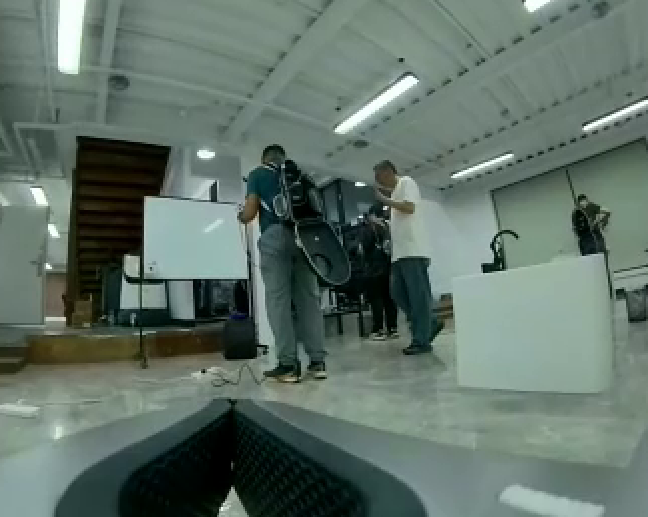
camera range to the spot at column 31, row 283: 3.08 m
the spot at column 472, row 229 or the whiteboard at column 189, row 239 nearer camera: the whiteboard at column 189, row 239
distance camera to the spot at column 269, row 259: 1.93 m
